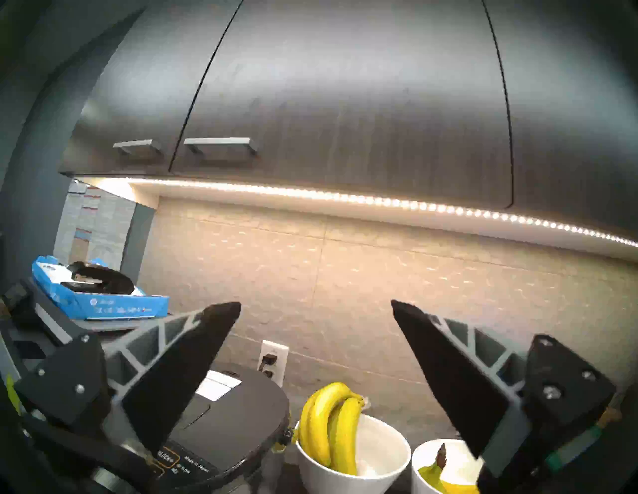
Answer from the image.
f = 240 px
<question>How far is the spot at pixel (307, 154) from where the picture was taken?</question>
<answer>The spot at pixel (307, 154) sits about 29.8 centimeters away.</answer>
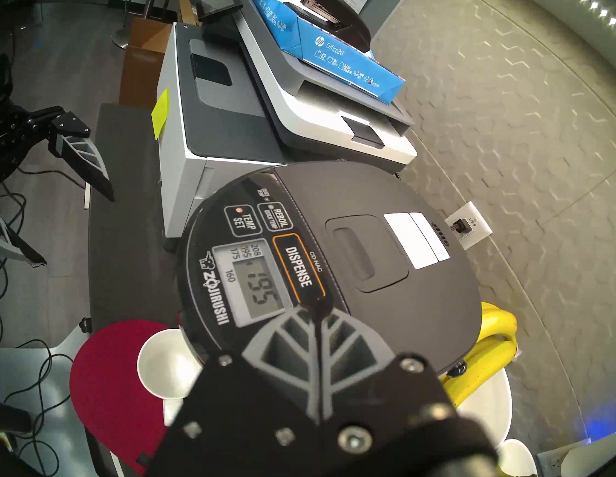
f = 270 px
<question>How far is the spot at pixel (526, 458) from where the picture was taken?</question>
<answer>The spot at pixel (526, 458) sits about 34.2 centimeters away.</answer>
